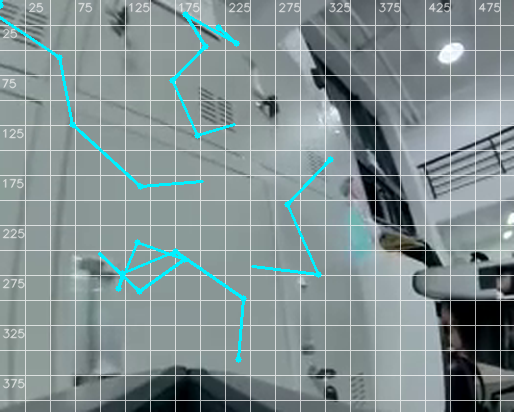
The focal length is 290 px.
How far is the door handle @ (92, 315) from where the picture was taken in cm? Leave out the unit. 20.0
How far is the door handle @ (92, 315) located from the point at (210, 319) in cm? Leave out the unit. 12.6
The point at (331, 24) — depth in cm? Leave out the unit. 420.5
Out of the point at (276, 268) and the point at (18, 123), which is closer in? point at (18, 123)
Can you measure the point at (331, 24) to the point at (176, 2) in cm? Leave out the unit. 460.1
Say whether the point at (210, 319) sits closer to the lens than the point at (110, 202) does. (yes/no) no
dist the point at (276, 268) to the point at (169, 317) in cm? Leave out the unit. 18.9
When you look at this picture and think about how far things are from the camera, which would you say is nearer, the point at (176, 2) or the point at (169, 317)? point at (169, 317)
